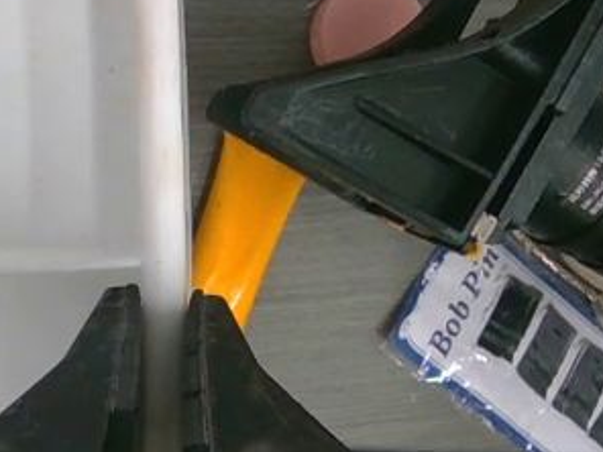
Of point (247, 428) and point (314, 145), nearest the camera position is point (247, 428).
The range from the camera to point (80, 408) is 0.088m.
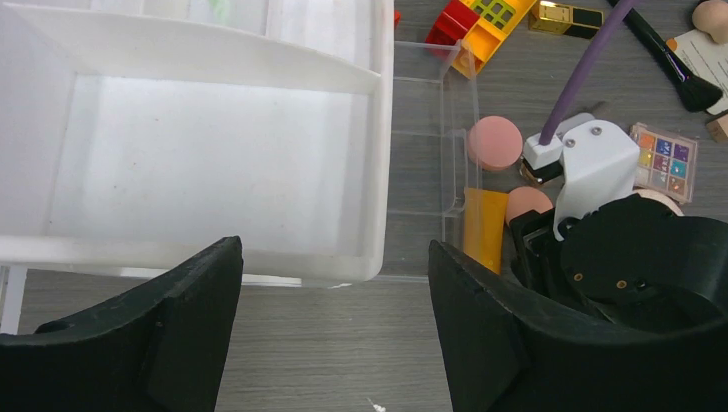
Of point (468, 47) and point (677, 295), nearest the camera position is point (677, 295).
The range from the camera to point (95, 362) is 0.059m.
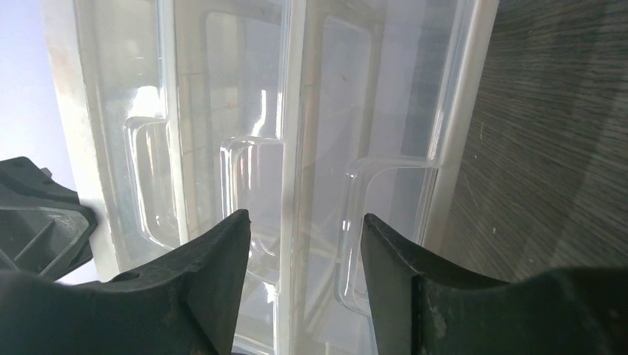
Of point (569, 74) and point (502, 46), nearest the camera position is point (569, 74).
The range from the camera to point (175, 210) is 0.200m.
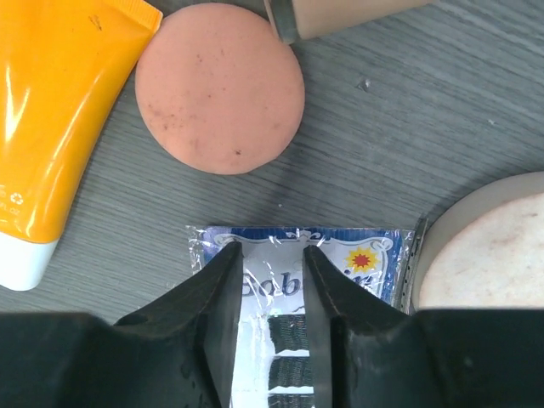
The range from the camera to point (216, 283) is 0.099m.
